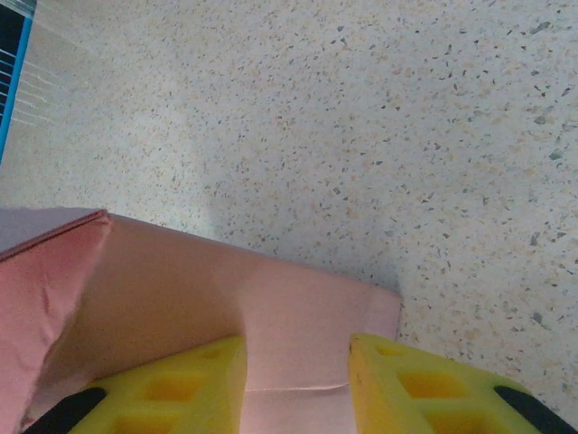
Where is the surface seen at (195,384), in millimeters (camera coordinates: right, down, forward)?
(-19, 32, 69)

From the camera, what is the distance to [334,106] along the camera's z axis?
0.216 m

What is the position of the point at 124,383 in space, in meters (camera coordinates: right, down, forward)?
(-0.031, 0.030, 0.065)

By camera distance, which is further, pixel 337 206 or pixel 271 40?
pixel 271 40

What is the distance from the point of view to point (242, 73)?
0.268 meters

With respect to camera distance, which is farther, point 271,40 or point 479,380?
point 271,40

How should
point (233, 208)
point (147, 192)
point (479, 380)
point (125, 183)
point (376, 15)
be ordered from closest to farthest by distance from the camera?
point (479, 380), point (376, 15), point (233, 208), point (147, 192), point (125, 183)

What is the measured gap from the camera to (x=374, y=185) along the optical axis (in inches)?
7.58

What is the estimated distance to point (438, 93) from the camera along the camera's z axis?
18.1cm

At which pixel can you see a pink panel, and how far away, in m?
[271,298], 0.100 m

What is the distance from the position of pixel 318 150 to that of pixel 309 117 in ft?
0.081

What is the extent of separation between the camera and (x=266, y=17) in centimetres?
26.3

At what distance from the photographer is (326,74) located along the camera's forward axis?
0.223 metres

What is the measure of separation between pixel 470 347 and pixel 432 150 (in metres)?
0.095

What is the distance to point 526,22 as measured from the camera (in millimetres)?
163

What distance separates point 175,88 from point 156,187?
9.2 cm

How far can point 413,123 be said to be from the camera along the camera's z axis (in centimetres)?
18.6

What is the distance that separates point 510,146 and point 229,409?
0.158 metres
